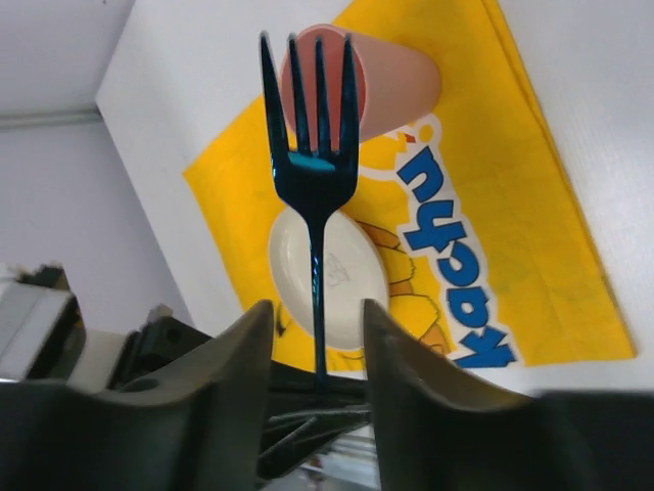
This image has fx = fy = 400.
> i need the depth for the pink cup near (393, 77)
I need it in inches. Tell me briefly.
It's 11.2 inches away.
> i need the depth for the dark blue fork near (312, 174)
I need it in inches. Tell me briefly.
It's 5.7 inches away.
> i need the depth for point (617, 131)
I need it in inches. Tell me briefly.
It's 11.0 inches away.
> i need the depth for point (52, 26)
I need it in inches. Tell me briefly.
It's 25.0 inches away.
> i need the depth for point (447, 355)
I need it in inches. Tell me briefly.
It's 17.4 inches away.
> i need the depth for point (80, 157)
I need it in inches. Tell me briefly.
It's 34.9 inches away.
